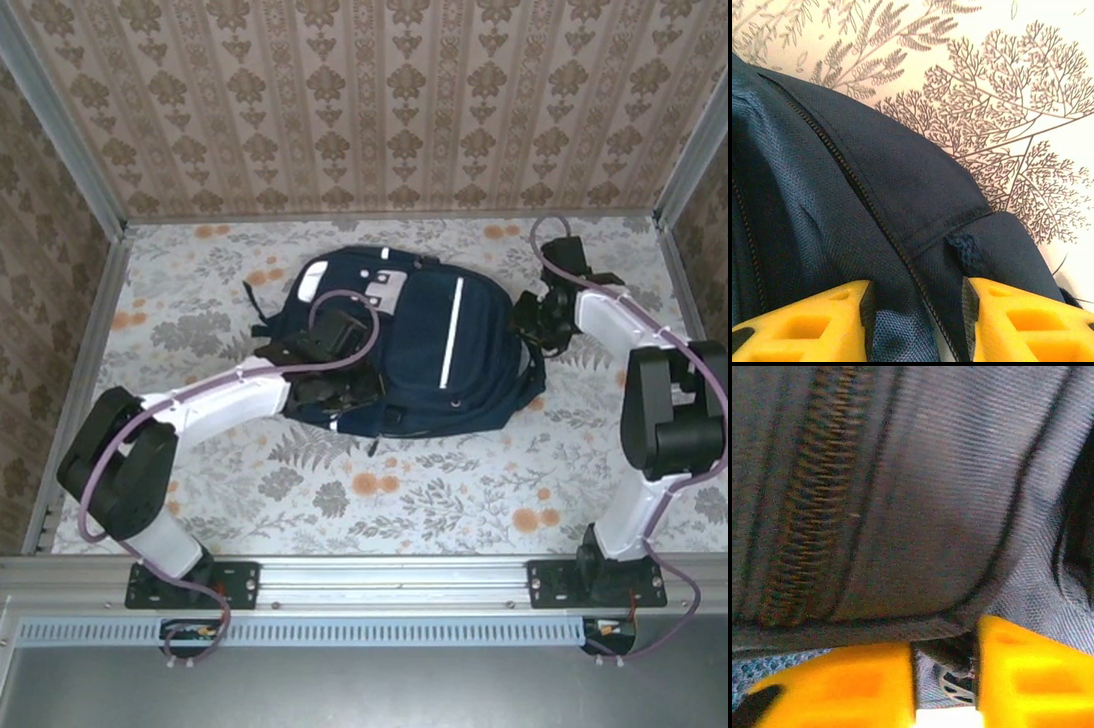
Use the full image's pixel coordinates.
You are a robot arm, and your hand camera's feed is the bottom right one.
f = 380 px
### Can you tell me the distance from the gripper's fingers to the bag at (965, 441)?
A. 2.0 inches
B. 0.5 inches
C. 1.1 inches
A. 2.0 inches

